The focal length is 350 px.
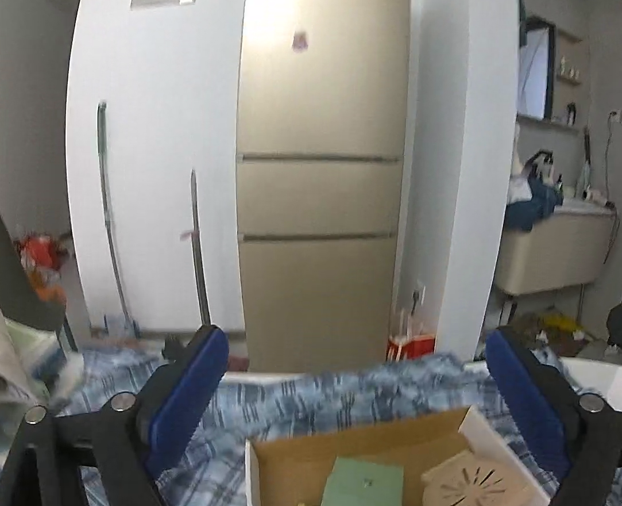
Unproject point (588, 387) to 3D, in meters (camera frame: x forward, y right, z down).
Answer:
(0.374, 0.399, 0.212)

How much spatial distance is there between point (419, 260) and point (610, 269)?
1.256 meters

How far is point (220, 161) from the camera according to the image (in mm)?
1481

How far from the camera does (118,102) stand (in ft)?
4.369

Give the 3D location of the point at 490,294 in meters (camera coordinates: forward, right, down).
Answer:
(1.839, 1.026, 0.254)

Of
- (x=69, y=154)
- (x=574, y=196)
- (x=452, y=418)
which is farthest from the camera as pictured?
(x=574, y=196)

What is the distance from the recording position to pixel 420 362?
485 mm

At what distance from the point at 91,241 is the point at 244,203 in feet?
3.352

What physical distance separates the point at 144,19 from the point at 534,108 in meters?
2.115

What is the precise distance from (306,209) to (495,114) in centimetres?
79.4

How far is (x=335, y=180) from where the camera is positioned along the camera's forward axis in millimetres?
1067

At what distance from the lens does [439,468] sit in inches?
10.92

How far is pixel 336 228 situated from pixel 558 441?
1.068m

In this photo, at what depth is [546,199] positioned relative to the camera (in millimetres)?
1200

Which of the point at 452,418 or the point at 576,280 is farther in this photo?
the point at 576,280

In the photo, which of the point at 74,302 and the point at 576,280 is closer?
the point at 576,280

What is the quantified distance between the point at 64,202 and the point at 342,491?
3.748m

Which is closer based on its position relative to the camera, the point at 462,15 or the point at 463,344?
the point at 462,15

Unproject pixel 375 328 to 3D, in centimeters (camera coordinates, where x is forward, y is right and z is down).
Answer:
(126.7, 23.4, 28.0)

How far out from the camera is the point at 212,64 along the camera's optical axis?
4.367 ft

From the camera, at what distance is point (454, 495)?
0.220 metres

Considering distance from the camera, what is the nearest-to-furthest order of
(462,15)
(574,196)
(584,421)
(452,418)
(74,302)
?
(584,421) → (452,418) → (462,15) → (574,196) → (74,302)

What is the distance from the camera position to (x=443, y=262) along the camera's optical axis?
4.420 feet
